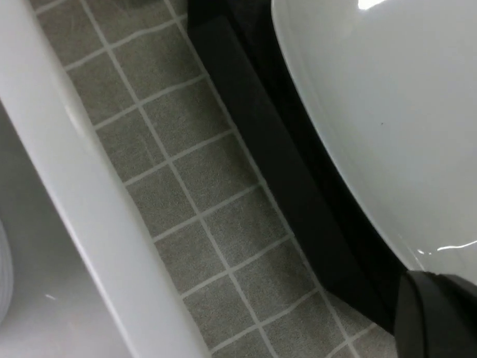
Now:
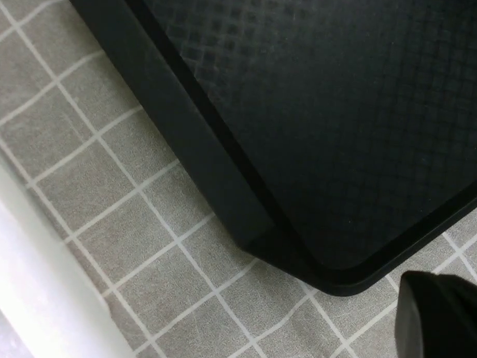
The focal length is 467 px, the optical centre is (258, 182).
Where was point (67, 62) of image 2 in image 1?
[152, 89]
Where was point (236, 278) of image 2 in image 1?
[281, 315]
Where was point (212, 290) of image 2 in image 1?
[255, 324]
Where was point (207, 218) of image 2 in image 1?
[261, 252]
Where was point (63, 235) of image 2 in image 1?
hidden
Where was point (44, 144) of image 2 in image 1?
[118, 162]
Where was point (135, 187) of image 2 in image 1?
[196, 213]
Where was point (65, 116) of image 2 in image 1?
[141, 138]
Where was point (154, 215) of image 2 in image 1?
[211, 243]
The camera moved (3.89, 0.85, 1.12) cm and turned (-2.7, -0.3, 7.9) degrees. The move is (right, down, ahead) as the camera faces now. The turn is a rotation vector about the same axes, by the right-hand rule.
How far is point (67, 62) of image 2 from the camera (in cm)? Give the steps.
Same point in image 1: (152, 89)
Lens distortion: small
Without the rotation = (152, 89) rotated by (2.7, 0.3, -7.9) degrees = (140, 82)
Parallax in x = 140 - 67 = 73 px
Pixels from centre = 140 - 258 = -118 px
Depth = (focal length · move right - pixels from centre · move ahead) / parallax = (467 · 3.89 - (-118) · 1.12) / 73 = (1816.63 - (-132.16)) / 73 = 1948.79 / 73 = 26.7 cm
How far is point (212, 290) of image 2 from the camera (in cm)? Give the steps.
Same point in image 1: (255, 324)
Lens distortion: small
Without the rotation = (255, 324) rotated by (2.7, 0.3, -7.9) degrees = (275, 299)
Parallax in x = 275 - 212 = 63 px
Pixels from centre = 275 - 258 = 17 px
Depth = (focal length · move right - pixels from centre · move ahead) / parallax = (467 · 3.89 - 17 · 1.12) / 63 = (1816.63 - 19.04) / 63 = 1797.59 / 63 = 28.5 cm
